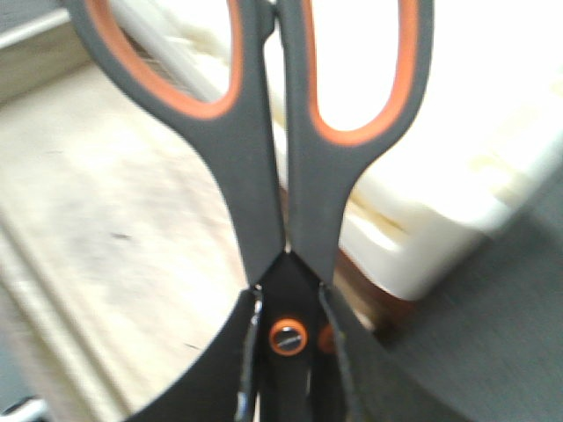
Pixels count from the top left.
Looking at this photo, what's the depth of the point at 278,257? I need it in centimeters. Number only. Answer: 10.6
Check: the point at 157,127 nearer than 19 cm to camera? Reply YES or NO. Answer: NO
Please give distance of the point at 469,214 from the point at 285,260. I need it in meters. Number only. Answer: 0.109
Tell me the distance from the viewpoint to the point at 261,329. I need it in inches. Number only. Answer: 4.0
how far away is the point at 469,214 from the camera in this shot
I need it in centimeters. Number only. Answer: 18.2
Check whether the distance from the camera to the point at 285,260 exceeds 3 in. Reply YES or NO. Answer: YES
